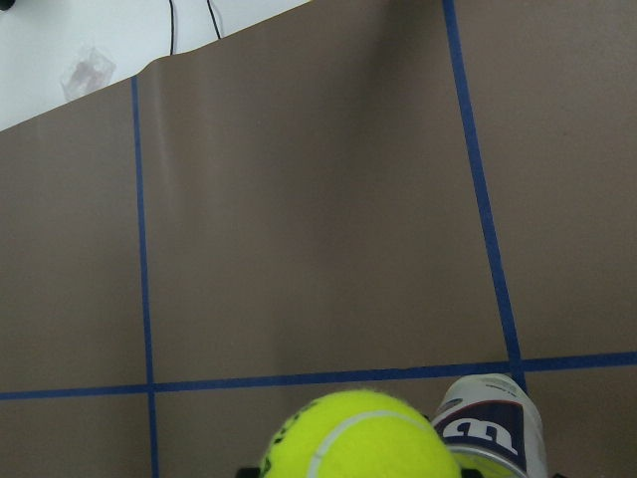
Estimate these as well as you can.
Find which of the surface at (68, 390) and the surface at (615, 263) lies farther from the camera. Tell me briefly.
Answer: It's the surface at (68, 390).
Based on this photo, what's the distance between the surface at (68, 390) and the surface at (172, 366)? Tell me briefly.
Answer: roughly 18.0 centimeters
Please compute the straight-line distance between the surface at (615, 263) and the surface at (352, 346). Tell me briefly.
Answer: About 23.4 centimeters, straight-line.
